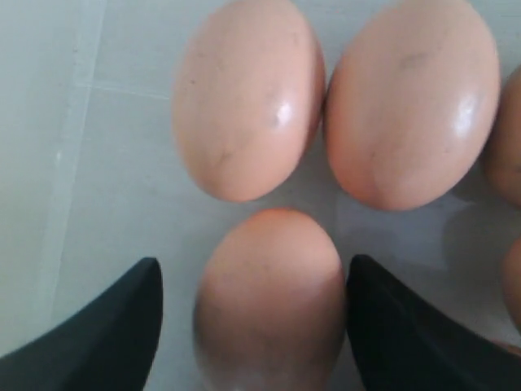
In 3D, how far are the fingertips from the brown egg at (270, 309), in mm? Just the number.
25
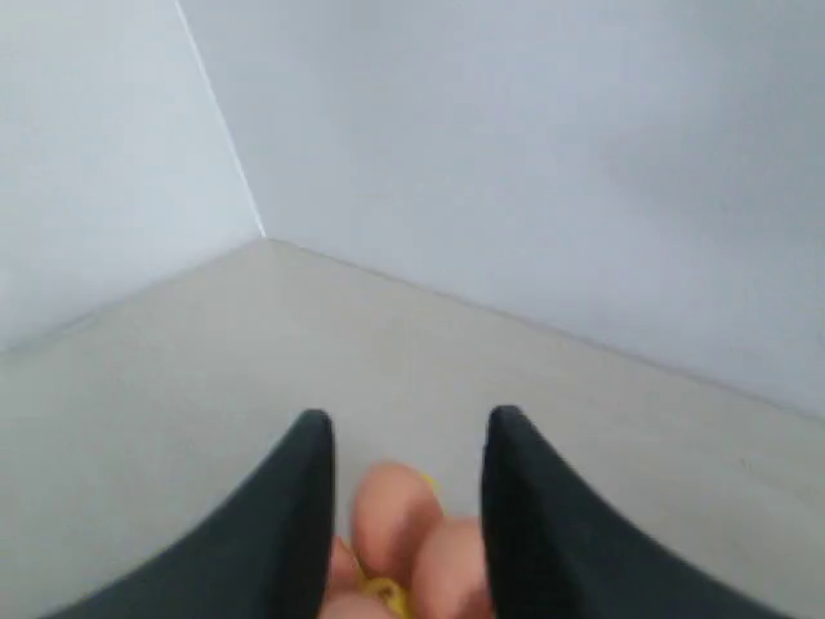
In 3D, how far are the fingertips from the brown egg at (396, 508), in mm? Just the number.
160
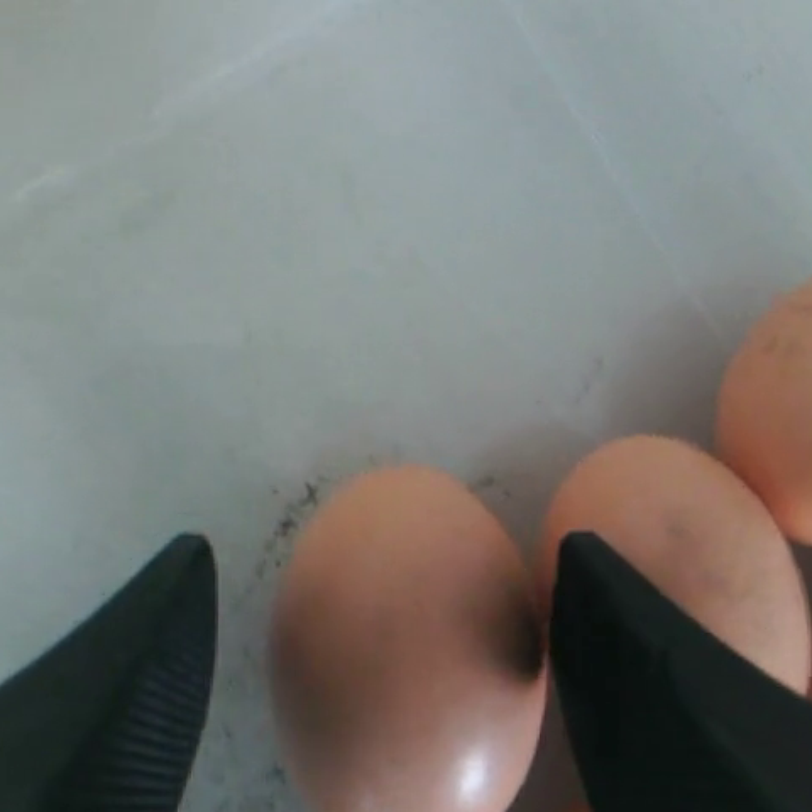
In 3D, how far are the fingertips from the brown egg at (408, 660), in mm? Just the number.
10
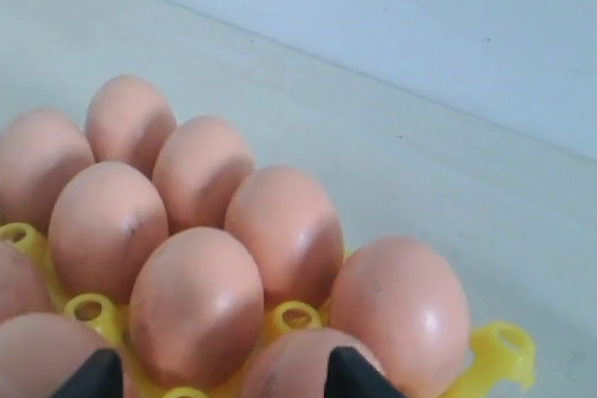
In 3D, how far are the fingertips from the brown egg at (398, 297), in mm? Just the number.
68
